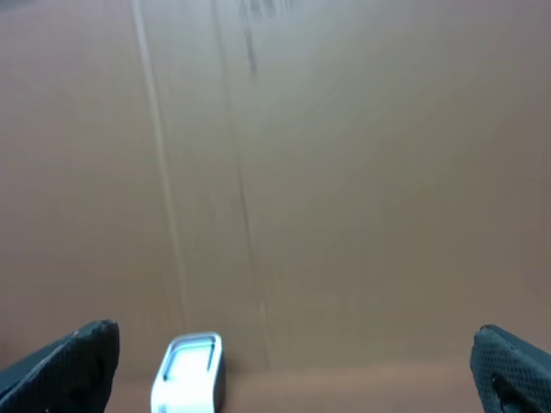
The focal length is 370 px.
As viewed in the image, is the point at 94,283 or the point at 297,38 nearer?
the point at 297,38

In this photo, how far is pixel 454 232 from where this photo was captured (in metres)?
0.58

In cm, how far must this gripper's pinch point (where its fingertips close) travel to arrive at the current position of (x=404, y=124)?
55.0

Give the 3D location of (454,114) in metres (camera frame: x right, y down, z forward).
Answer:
(0.278, -0.144, 0.563)

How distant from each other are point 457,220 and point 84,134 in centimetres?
66.8

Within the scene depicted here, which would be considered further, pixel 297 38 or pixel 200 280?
pixel 200 280

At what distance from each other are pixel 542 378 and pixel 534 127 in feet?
1.99

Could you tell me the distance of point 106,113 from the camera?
0.68m

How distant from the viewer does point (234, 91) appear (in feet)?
2.07

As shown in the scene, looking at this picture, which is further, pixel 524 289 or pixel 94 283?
pixel 94 283

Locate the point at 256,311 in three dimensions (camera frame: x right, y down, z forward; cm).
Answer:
(-3.2, 18.5, 66.1)

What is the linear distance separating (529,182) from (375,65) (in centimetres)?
30.0

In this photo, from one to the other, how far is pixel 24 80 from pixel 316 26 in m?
0.55

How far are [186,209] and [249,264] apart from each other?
0.15 metres

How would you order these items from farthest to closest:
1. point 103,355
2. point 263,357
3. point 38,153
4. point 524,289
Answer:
point 38,153, point 263,357, point 524,289, point 103,355

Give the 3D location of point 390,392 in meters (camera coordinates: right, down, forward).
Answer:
(0.171, 0.275, 0.539)

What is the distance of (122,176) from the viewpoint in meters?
0.69

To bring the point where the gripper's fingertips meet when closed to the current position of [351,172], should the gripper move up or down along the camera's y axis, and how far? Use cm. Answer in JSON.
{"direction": "up", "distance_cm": 9.0}

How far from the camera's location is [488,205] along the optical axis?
56.5cm

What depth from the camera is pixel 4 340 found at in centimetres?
78.1

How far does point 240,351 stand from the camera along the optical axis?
0.67 meters

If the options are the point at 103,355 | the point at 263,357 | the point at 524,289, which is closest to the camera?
the point at 103,355

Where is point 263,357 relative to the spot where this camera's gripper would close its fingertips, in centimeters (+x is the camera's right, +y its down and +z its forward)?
(-2.5, 23.4, 57.0)

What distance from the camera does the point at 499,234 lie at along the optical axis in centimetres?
56.6

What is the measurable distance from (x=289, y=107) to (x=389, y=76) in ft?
0.54

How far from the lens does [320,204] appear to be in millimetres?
620

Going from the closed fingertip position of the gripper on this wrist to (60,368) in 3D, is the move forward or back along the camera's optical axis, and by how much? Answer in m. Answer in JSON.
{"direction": "back", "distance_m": 0.019}
